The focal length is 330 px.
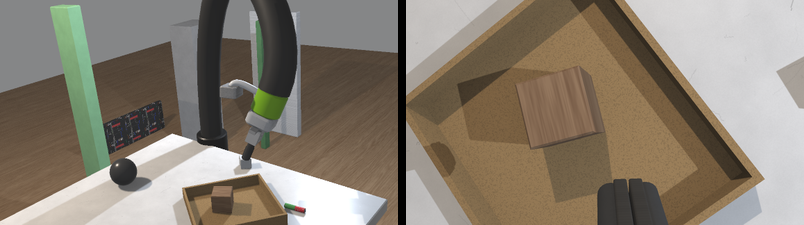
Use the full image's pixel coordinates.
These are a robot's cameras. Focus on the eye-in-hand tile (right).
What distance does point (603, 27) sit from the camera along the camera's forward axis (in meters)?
0.236

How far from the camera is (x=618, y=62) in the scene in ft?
0.767

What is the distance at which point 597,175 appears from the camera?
0.232m

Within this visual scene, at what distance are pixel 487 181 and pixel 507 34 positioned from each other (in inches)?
4.27

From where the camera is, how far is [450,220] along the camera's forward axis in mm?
250

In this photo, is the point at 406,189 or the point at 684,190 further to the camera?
the point at 406,189

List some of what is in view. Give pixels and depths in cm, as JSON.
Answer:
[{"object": "cube", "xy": [559, 108], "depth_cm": 19.6}, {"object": "tray", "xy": [571, 174], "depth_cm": 23.5}]

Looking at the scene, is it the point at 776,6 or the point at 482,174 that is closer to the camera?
the point at 776,6

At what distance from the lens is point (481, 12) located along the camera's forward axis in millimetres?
254

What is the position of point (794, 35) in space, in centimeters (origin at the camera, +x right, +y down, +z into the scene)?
(12.6, -5.1, 22.0)

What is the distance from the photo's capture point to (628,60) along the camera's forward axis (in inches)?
9.16

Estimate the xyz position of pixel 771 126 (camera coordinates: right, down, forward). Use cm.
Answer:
(11.1, 1.0, 21.9)

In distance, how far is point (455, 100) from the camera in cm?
25.1

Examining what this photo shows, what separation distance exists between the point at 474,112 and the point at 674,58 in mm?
152

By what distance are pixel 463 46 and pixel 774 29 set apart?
227mm

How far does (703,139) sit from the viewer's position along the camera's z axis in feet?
0.730

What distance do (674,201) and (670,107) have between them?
0.064m
